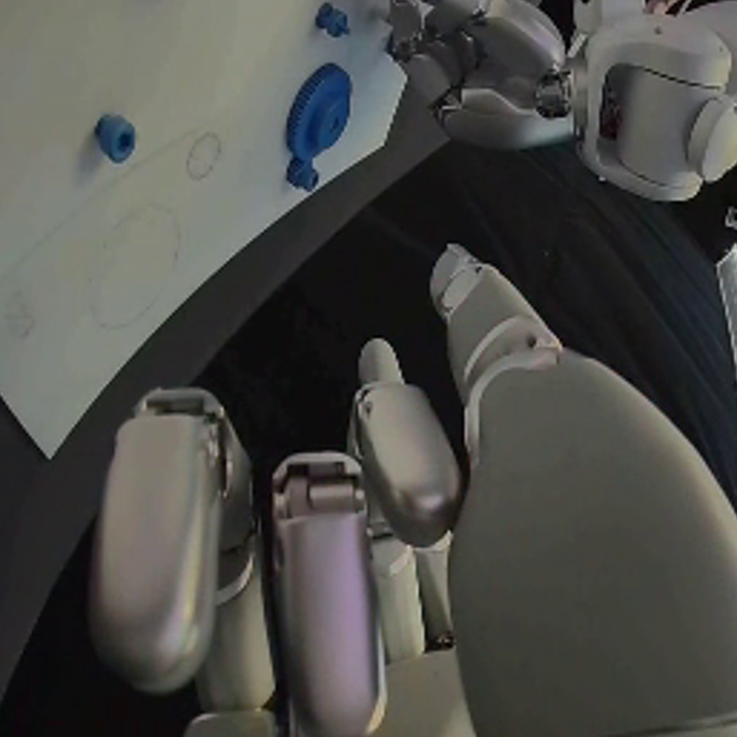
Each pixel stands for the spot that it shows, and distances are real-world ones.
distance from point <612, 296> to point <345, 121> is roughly 120.8 cm
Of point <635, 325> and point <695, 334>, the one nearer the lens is point <635, 325>.
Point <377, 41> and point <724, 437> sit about 167.2 cm from each other.
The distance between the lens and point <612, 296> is 114.7 cm.
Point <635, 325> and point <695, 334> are 60.0 cm apart.
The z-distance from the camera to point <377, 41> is 28.2 cm.
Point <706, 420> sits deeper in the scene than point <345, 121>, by 79.4 cm.
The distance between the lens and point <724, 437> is 108.9 cm.
